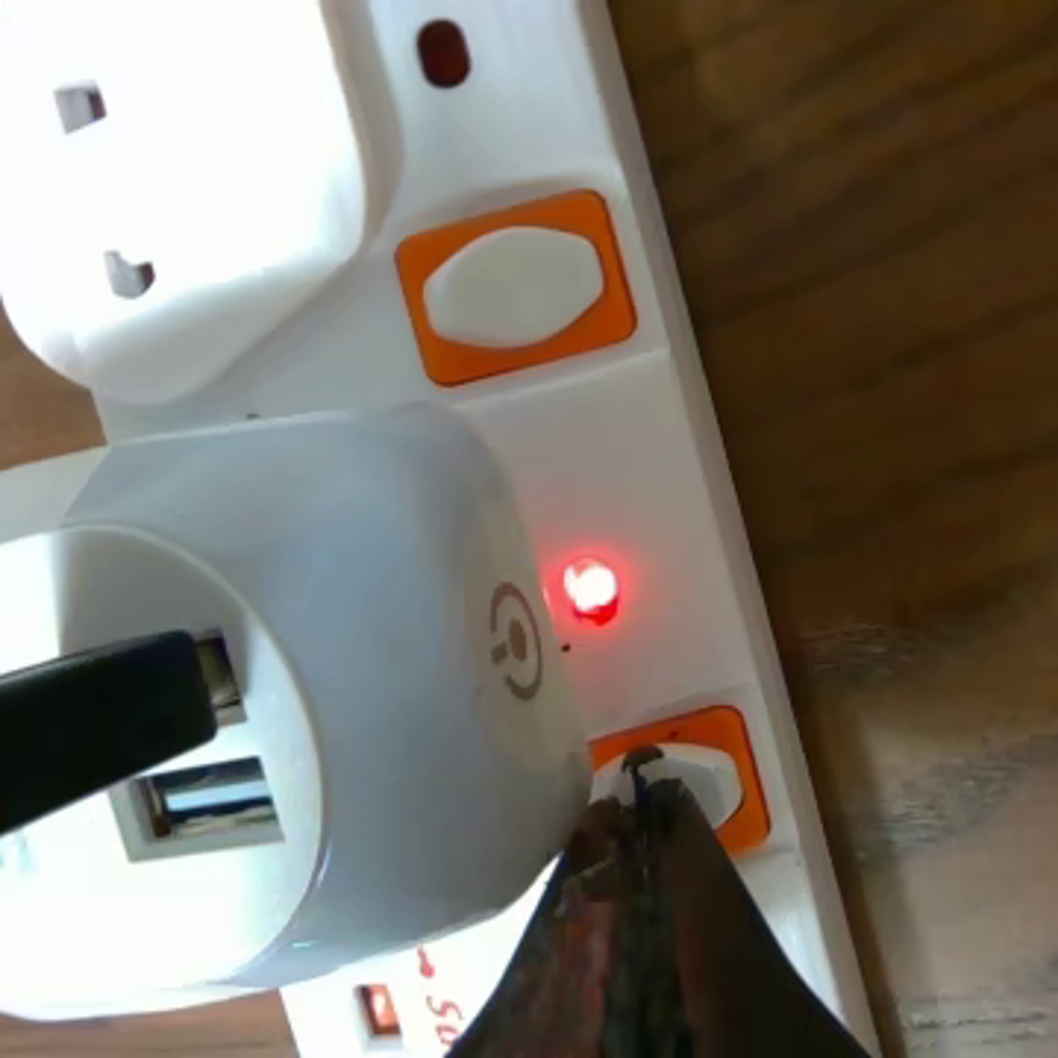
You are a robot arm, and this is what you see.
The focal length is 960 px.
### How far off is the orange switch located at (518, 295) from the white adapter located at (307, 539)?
about 3.9 centimetres

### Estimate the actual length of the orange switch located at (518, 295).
about 2.3 centimetres

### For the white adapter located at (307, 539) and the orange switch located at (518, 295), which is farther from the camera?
the orange switch

